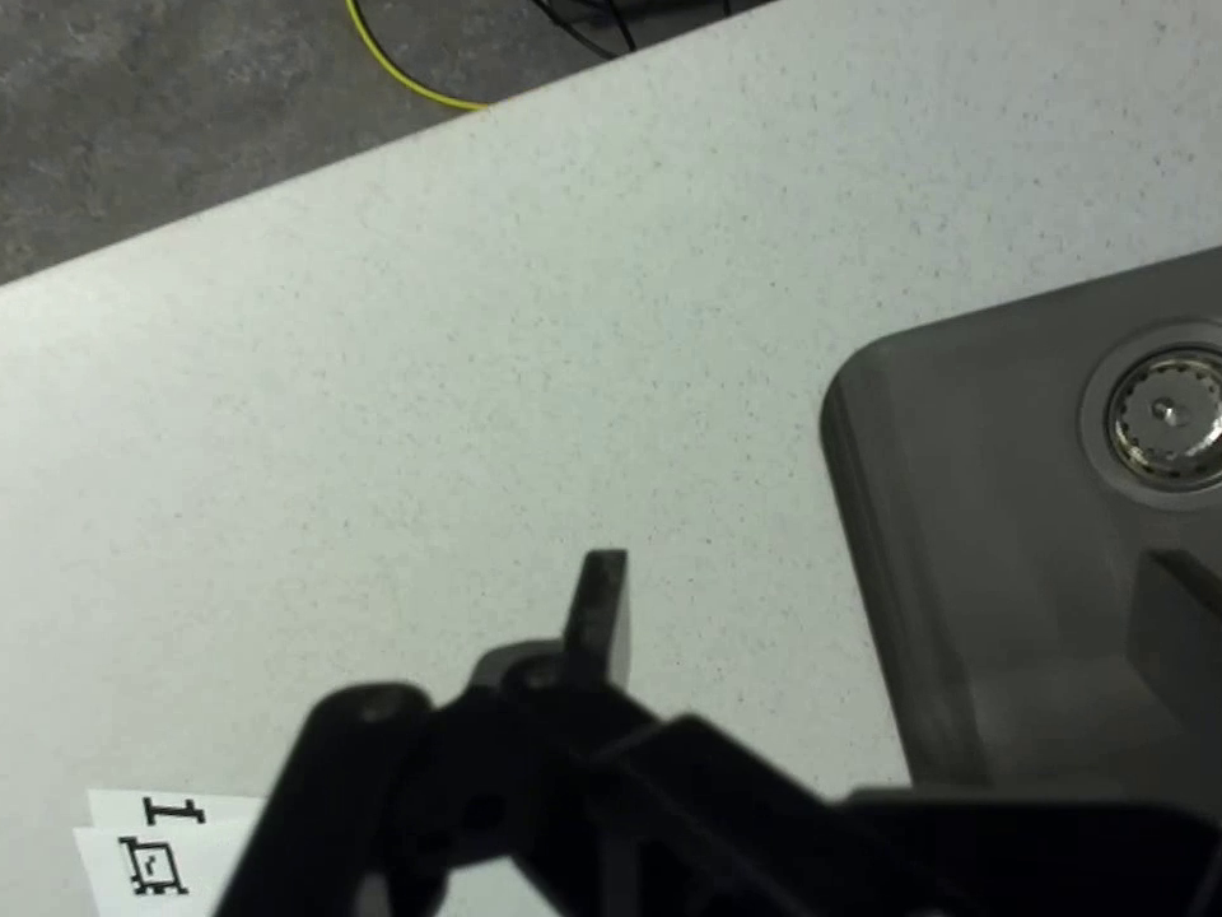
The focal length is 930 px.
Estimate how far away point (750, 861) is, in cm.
7.9
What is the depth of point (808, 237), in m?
0.42
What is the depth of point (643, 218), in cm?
42.9
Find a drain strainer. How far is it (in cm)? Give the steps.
Position in the image: (1192, 390)
Edges: (1188, 322), (1188, 508)
Size in the image = 508 - 322 = 186 px
Physical size ~ 11.1 cm
Depth = focal length * physical size / size in the image = 930 * 11.1 / 186 = 55.5 cm
